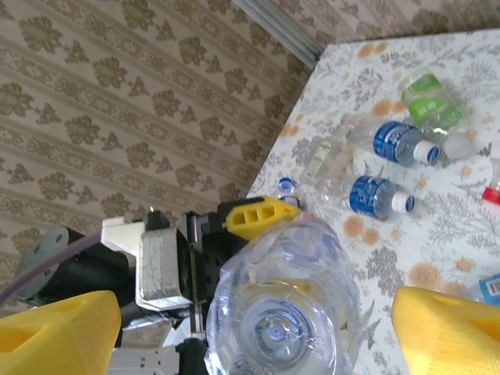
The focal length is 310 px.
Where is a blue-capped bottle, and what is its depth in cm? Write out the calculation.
Location: (398, 142)
Opposite edges: (384, 158), (396, 121)
Size in the image = √((396 − 384)² + (158 − 121)²) = 39 px
Actual size ≈ 6.2 cm
Depth = focal length × actual size / size in the image = 310 × 6.2 / 39 = 49.3 cm
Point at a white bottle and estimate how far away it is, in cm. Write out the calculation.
Location: (373, 197)
Opposite edges: (367, 215), (377, 178)
Size in the image = √((377 − 367)² + (215 − 178)²) = 38 px
Actual size ≈ 6.0 cm
Depth = focal length × actual size / size in the image = 310 × 6.0 / 38 = 48.9 cm
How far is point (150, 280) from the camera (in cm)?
17.3
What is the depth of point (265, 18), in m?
0.767
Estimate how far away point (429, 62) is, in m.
0.545
